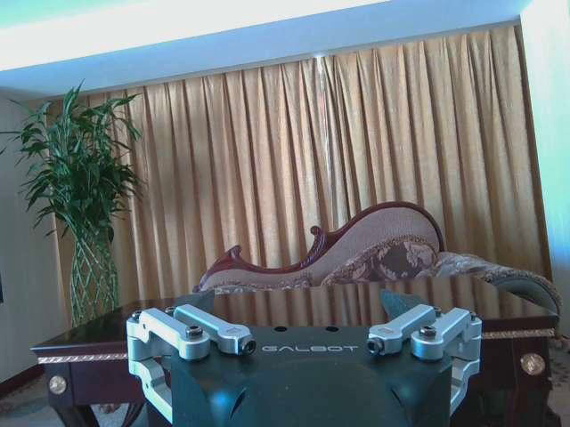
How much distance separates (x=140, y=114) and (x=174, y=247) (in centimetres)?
123.4

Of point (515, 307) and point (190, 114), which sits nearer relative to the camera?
point (515, 307)

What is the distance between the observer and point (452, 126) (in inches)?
110.40

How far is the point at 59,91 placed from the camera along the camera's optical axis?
2842mm

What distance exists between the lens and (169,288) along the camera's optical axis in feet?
10.178

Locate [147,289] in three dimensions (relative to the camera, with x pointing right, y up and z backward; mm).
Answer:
(-1194, -657, -3103)

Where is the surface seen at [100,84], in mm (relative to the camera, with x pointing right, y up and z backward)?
(-1471, 1075, -2811)

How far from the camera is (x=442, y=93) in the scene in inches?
110.97

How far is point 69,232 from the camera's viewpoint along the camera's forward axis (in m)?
3.121

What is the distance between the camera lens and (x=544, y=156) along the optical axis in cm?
226.2

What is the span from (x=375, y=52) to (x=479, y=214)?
62.07 inches

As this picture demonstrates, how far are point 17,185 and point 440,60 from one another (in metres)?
3.613

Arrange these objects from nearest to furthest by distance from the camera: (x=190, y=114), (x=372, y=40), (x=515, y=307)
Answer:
(x=515, y=307), (x=372, y=40), (x=190, y=114)

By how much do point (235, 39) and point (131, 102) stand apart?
1.313 m

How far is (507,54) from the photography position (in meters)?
2.763

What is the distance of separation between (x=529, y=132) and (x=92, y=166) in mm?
3202

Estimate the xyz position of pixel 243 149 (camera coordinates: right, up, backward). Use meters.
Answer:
(-0.323, 0.568, -2.992)

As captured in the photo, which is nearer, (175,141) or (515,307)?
(515,307)

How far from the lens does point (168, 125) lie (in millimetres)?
3079

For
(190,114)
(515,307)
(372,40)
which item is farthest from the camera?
(190,114)

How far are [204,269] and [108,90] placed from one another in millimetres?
1812

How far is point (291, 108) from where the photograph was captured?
2.944m
